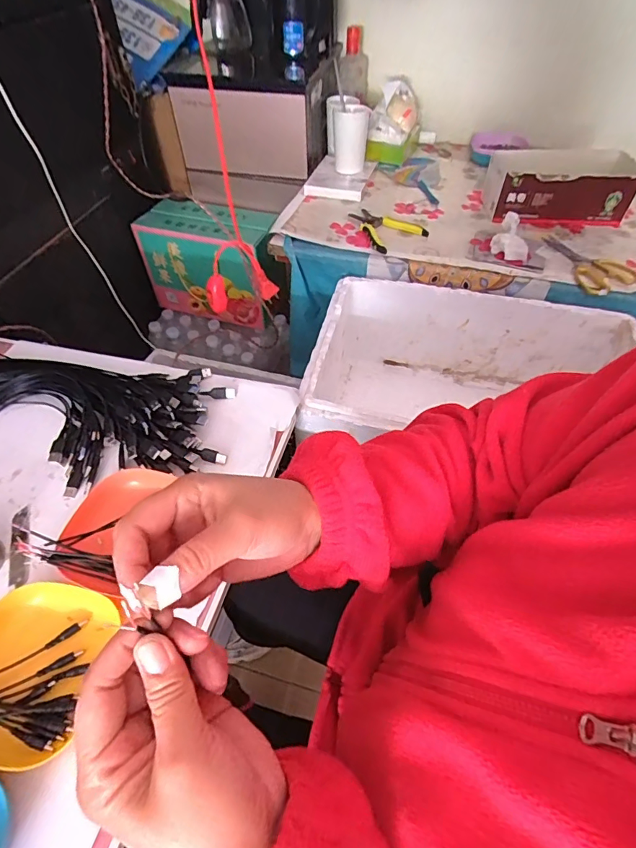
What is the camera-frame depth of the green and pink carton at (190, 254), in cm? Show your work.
Edges: (131, 224), (272, 224)
Real size parallel to the image plane ≈ 36.3 cm
Apparent size = 272 − 131 = 141 px
Focal length ≈ 440 px
Depth = focal length × real size ÷ apparent size = 440 × 36.3 ÷ 141 = 113.3 cm
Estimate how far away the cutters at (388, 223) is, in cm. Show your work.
Edges: (348, 215), (428, 237)
Real size parallel to the image plane ≈ 16.6 cm
Apparent size = √((428 − 348)² + (237 − 215)²) = 83 px
Depth = focal length × real size ÷ apparent size = 440 × 16.6 ÷ 83 = 88.0 cm
